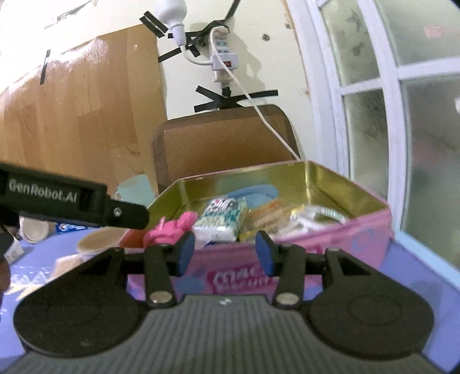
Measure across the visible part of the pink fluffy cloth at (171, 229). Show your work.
True span: about 6.6 cm
Edge pixels: (143, 236), (193, 224)
Apparent span = sqrt((193 - 143)^2 + (236 - 224)^2) = 51 px
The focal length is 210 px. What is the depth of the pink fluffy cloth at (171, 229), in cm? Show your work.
Distance = focal length * true span / apparent span = 210 * 6.6 / 51 = 27.2 cm
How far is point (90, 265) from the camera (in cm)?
6.5
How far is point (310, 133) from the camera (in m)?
0.565
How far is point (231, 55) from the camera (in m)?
0.441
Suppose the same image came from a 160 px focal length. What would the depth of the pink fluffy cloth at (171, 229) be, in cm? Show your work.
Distance = focal length * true span / apparent span = 160 * 6.6 / 51 = 20.7 cm
